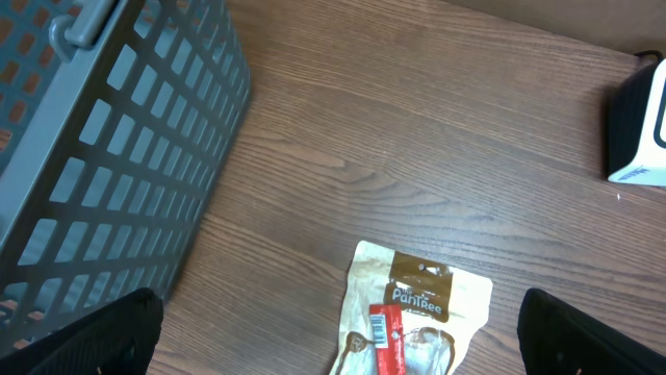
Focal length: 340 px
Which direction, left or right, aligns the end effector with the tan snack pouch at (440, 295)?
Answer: right
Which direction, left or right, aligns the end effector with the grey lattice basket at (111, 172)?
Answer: left
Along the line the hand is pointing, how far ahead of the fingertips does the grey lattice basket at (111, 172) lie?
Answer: 12.7 centimeters
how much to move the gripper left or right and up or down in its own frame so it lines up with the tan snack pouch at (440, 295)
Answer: 11.6 centimeters right / 19.4 centimeters down
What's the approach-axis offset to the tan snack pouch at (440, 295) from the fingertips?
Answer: 20.8 centimeters
